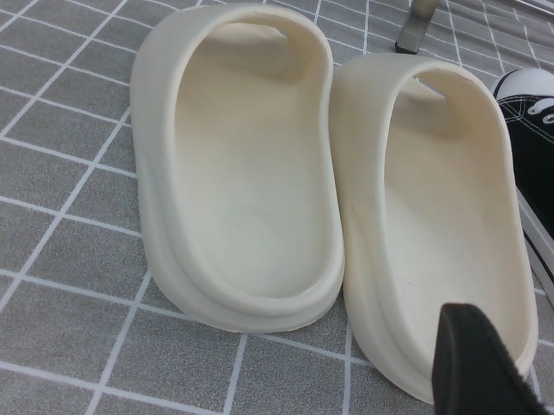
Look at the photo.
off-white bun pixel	no off-white bun visible
more remote of point (x=419, y=303) and point (x=48, y=79)	point (x=48, y=79)
camera-to-cream slippers at (x=259, y=184) distance	29.0 centimetres
